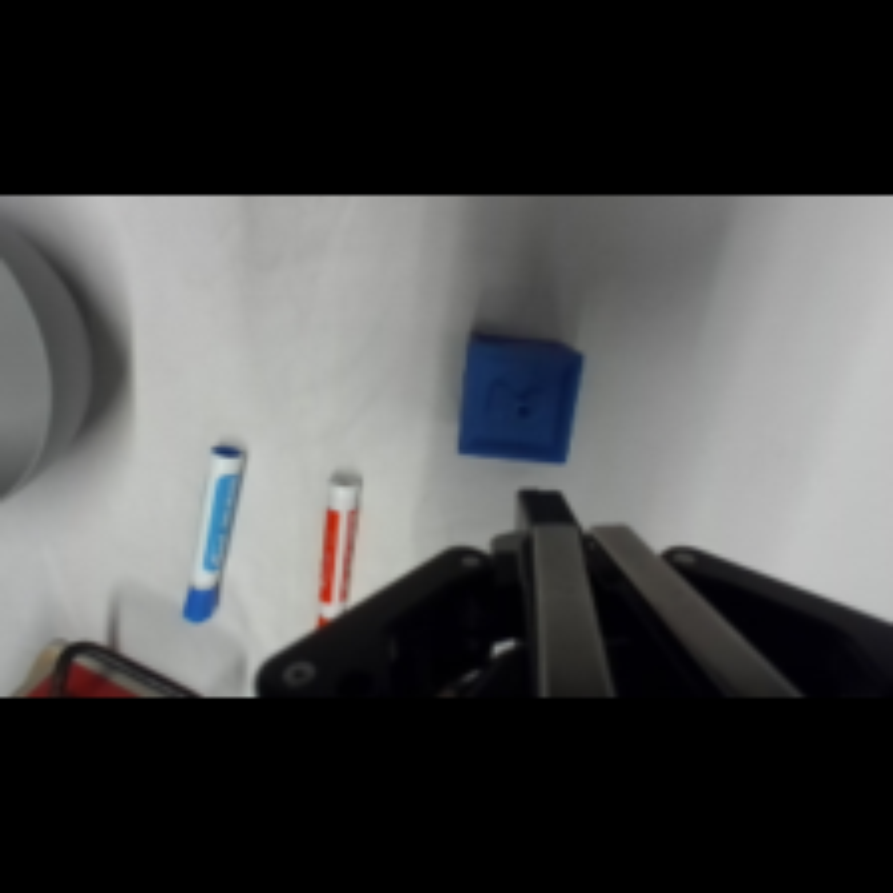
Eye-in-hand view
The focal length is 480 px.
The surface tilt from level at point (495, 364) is 2 deg.
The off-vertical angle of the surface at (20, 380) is 88 deg.
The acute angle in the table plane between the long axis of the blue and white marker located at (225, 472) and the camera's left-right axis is 73 deg.
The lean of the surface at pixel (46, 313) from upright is 16 deg.
